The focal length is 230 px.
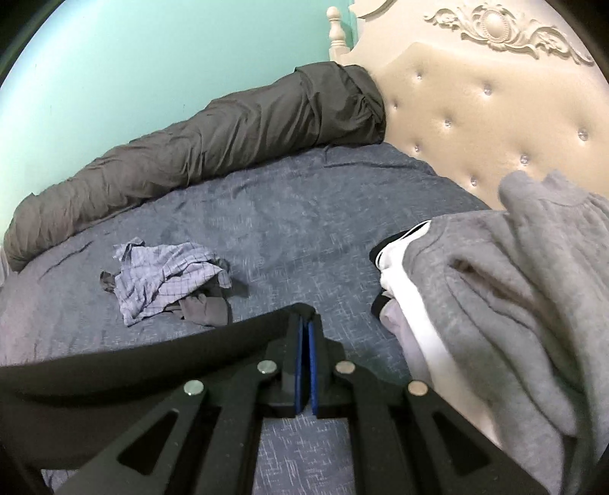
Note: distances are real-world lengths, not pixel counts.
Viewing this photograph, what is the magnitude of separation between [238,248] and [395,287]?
0.892ft

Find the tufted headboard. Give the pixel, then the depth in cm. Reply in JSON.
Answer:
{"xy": [476, 114], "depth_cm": 27.8}

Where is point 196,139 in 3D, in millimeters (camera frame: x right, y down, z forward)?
(-308, -356, 558)

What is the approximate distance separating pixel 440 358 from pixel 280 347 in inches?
5.11

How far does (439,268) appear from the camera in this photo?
0.559ft

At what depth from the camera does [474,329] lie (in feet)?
0.389

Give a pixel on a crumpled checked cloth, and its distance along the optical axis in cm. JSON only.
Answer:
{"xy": [168, 274], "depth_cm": 30.5}

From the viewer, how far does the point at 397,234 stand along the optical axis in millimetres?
322

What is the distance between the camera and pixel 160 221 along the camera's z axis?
50.3 centimetres

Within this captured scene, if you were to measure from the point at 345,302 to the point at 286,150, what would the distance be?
20.17 inches

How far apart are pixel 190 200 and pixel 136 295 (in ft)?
1.076

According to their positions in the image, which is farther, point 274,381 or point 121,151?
point 121,151

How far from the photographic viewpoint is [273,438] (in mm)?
183

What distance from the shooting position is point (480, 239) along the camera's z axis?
14.5 centimetres

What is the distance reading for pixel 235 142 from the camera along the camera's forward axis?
0.567 metres

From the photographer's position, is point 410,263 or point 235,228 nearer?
point 410,263

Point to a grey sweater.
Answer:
(514,286)

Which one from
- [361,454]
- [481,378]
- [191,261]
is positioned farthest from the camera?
[191,261]

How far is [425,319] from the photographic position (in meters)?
0.175

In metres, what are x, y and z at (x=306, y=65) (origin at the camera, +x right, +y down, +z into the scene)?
(0.007, -0.629, 0.553)

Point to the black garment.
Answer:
(133, 366)
